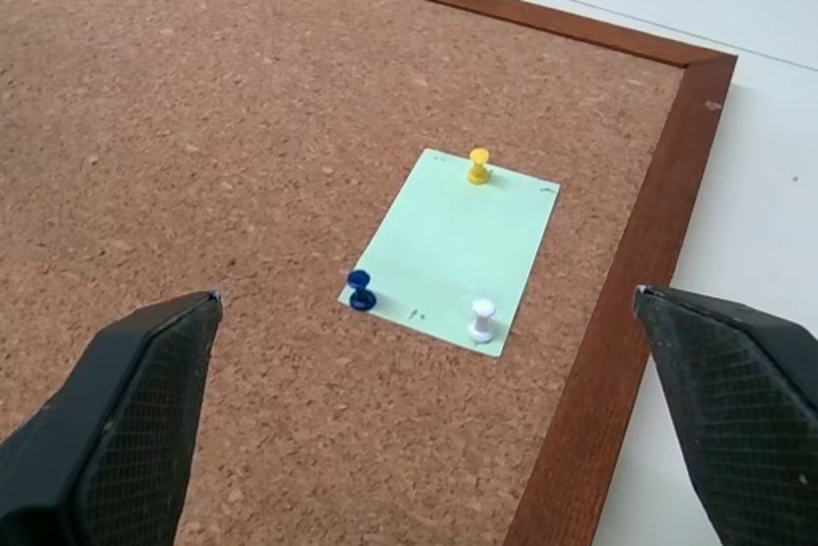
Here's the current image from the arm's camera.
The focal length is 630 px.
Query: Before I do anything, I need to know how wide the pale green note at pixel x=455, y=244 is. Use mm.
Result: 50
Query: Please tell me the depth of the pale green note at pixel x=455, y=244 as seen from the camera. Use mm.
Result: 203
